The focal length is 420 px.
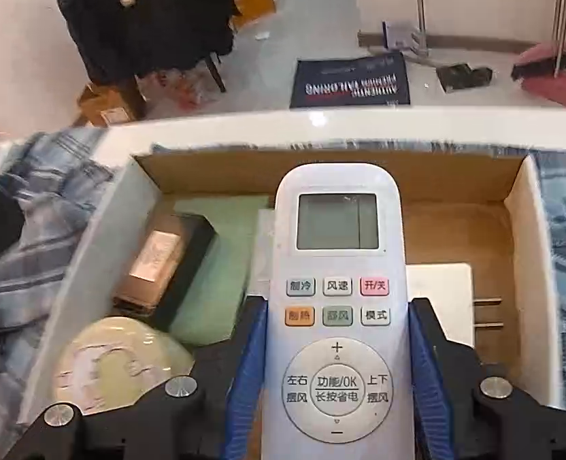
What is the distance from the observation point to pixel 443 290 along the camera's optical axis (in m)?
0.177

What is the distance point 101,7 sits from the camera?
1.152 meters

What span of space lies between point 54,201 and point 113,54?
1.270 metres

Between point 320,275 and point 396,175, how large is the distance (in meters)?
0.117

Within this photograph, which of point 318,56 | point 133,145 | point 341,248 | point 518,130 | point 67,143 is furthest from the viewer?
point 318,56

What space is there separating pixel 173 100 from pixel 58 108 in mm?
569

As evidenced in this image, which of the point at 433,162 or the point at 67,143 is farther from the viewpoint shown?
the point at 67,143

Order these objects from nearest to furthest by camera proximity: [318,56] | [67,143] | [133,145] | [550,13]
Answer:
[133,145], [67,143], [550,13], [318,56]

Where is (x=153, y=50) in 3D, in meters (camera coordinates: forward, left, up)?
(1.280, 0.454, 0.597)

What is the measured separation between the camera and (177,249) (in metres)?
0.225

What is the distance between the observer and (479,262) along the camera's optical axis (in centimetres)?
19.8

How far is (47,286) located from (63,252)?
27mm

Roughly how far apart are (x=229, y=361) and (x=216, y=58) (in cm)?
168.5

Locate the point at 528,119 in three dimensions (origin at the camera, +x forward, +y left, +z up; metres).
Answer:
(0.252, -0.173, 0.077)

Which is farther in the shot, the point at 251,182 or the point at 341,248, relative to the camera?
the point at 251,182

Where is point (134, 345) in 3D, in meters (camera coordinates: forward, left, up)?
(0.173, 0.066, -0.051)

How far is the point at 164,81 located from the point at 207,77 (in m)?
0.268

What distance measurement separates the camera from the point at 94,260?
230mm

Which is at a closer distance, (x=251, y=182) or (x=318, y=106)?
(x=251, y=182)

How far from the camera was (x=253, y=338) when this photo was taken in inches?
4.04

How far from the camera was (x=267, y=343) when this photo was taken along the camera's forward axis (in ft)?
0.370

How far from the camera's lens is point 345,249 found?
0.121m

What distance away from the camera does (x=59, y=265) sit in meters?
0.268
